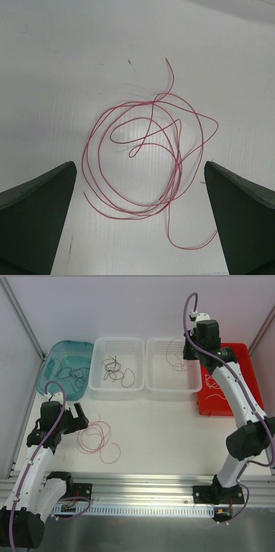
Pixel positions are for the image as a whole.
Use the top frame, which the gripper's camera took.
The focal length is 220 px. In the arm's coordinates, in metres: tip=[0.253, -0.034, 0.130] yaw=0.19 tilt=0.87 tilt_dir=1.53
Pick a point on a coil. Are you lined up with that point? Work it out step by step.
Coil: pixel (176, 154)
Going straight down, the gripper lands at: (106, 153)
Error right in the image ≈ 0.092 m
Error up in the image ≈ -0.004 m
Image right, in the arm's axes = (cos(yaw), sin(yaw)) = (cos(0.19), sin(0.19)) = (0.982, 0.189)
Image up, in the arm's axes = (-sin(yaw), cos(yaw)) = (-0.189, 0.982)
Move = error right × image right + error up × image up = 0.092 × (0.982, 0.189) + (-0.004) × (-0.189, 0.982) = (0.091, 0.013) m
New position = tip + move = (0.253, -0.034) + (0.091, 0.013) = (0.344, -0.021) m
Distance to move = √(0.091² + 0.013²) = 0.092 m
Lined up (within 0.02 m)? 0.092 ≥ 0.02, so no
